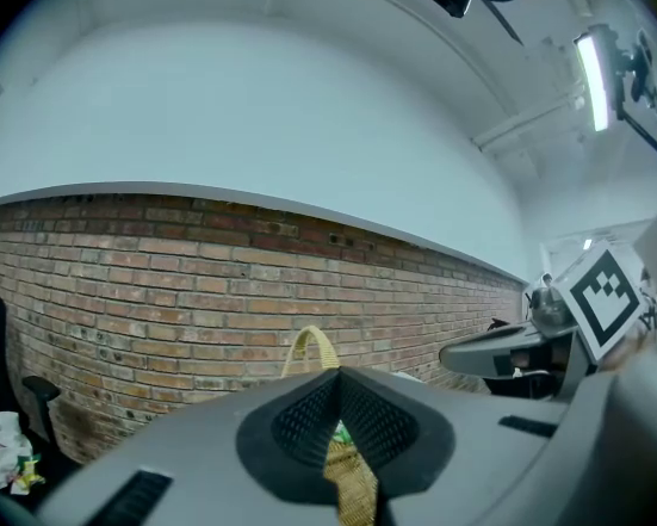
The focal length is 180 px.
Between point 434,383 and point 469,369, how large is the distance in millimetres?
1185

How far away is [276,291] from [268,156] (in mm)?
472

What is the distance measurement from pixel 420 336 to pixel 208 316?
3.355 ft

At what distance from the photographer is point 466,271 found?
119.2 cm

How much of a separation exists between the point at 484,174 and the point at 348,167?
1.752 metres

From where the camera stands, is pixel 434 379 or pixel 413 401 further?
pixel 434 379

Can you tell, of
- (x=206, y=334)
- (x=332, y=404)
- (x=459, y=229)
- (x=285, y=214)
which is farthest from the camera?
(x=459, y=229)

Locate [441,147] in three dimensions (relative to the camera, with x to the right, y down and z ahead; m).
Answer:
(0.802, -0.858, 1.064)

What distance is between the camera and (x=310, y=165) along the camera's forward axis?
616mm

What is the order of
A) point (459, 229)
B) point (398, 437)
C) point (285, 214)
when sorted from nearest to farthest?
point (398, 437)
point (285, 214)
point (459, 229)

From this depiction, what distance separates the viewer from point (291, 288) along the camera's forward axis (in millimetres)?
669

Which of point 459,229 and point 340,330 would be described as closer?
point 340,330

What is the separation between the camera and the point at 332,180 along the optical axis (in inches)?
25.23

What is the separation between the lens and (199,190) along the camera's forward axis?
49.1cm

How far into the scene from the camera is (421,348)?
0.886 m

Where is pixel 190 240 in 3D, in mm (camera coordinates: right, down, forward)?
(-486, -88, 554)

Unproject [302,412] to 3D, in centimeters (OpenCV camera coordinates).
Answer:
(-1.3, 6.8, 6.6)

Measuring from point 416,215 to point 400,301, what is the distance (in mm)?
436

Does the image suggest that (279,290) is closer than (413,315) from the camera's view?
Yes

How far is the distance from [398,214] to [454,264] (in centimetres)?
73.0

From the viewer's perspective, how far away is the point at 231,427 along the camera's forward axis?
0.043 meters

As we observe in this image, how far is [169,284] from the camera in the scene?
50.6 centimetres

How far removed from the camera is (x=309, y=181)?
0.604 meters
